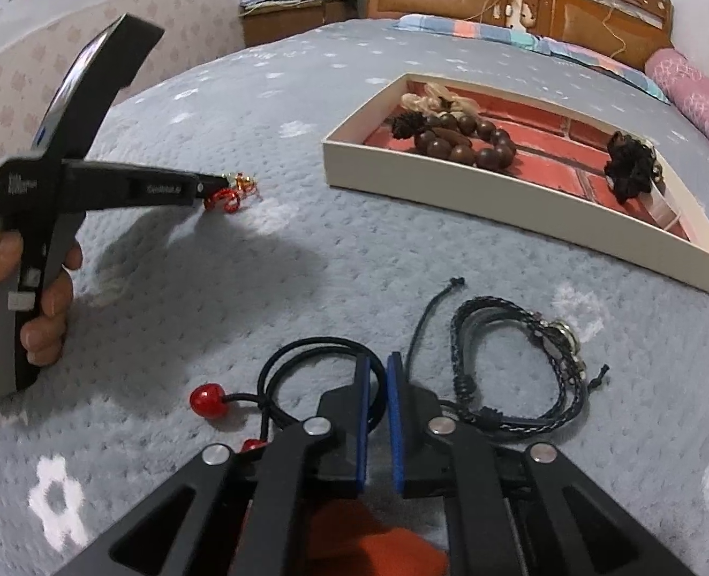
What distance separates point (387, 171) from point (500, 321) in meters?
0.117

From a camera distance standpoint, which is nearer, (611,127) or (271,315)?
(271,315)

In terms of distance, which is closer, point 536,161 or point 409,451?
point 409,451

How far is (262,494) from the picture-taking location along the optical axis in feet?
0.171

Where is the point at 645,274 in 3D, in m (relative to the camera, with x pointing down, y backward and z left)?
(-0.007, -0.163, -0.202)

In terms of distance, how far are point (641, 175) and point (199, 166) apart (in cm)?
38.9

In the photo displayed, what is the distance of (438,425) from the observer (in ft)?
0.242

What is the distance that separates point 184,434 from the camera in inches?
4.56

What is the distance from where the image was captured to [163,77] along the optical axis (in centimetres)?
121.7

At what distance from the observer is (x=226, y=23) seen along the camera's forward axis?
4.523 feet

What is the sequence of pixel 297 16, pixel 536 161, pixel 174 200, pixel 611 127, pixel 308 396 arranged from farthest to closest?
pixel 297 16
pixel 611 127
pixel 536 161
pixel 174 200
pixel 308 396

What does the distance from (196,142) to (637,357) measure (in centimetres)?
42.0

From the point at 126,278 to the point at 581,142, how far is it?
470 mm

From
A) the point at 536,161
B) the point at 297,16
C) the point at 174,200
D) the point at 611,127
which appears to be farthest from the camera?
the point at 297,16

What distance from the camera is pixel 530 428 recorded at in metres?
0.109

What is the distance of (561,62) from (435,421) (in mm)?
1408

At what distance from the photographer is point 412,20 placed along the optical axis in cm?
107.8

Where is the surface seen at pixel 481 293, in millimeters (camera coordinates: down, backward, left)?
(3, -163, -66)

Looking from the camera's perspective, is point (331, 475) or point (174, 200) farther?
point (174, 200)

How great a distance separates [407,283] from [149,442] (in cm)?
14.7

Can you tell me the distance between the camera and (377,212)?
0.208 metres

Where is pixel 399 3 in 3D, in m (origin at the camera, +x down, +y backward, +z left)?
(-1.555, -1.291, -0.220)

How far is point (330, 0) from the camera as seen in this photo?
4.153ft
